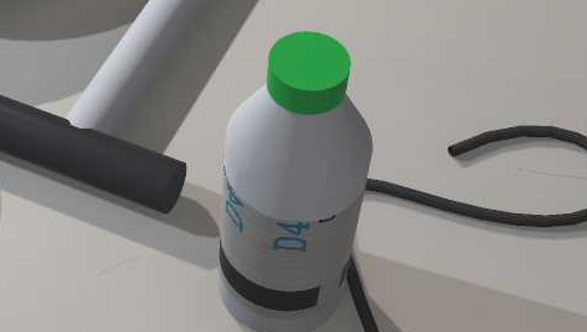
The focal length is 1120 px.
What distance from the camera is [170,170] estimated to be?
0.524 meters

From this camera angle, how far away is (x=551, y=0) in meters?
0.659

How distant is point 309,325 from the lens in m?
0.501

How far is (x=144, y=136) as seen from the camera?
570 mm

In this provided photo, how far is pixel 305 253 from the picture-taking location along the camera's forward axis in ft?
1.486

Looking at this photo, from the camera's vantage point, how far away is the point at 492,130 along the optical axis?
0.592 meters

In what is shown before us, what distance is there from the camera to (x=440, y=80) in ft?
2.006

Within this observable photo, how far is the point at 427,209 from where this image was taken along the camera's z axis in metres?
0.556
